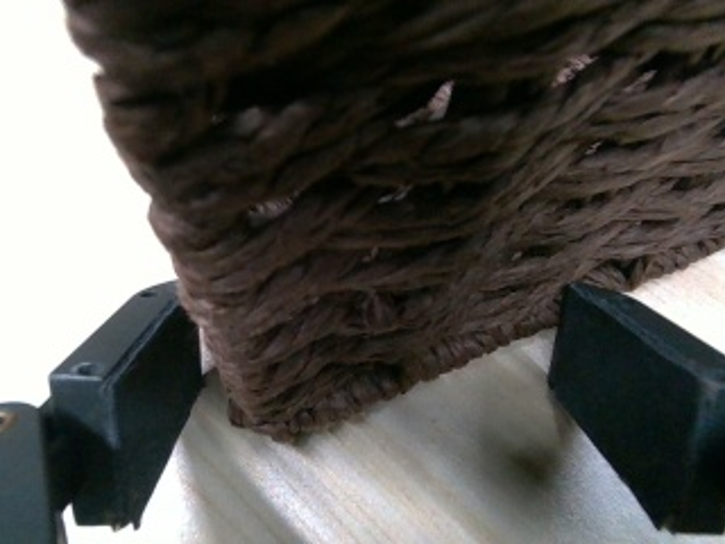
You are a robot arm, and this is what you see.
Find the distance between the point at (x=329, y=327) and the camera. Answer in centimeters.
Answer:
The depth is 6.0 cm.
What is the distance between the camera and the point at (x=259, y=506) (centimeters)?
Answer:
It's about 9.0 cm away.
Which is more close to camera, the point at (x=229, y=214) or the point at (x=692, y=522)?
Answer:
That's the point at (x=229, y=214).
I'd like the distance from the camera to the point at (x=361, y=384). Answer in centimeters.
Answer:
Its depth is about 8.0 cm.
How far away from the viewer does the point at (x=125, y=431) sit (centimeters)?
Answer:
Roughly 6.0 cm from the viewpoint.
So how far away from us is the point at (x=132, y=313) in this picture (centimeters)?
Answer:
That's 7.4 cm.
